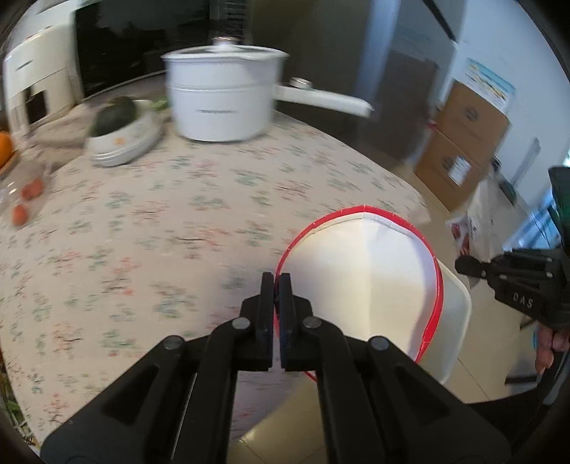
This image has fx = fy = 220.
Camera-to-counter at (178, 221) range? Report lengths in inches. 10.5 inches
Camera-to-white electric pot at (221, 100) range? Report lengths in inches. 12.3 inches
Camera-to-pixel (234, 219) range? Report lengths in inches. 10.9 inches
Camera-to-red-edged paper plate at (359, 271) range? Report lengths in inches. 5.3 inches
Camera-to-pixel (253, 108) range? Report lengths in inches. 13.8 inches
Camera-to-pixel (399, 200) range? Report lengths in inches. 13.6 inches
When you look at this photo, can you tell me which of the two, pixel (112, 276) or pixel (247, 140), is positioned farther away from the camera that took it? pixel (247, 140)
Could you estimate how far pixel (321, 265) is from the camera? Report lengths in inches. 5.5 inches
